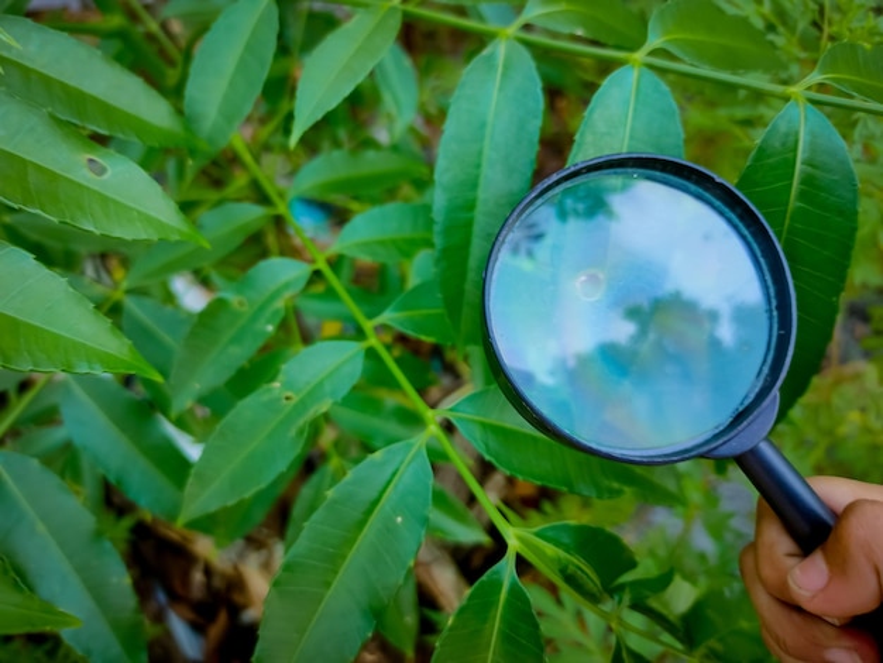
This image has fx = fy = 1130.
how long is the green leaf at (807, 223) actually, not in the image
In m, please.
0.083 m
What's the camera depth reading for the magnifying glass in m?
0.316 m
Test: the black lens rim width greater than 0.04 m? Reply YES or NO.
YES
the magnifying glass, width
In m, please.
0.086 m
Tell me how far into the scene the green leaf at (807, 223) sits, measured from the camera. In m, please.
0.307 m
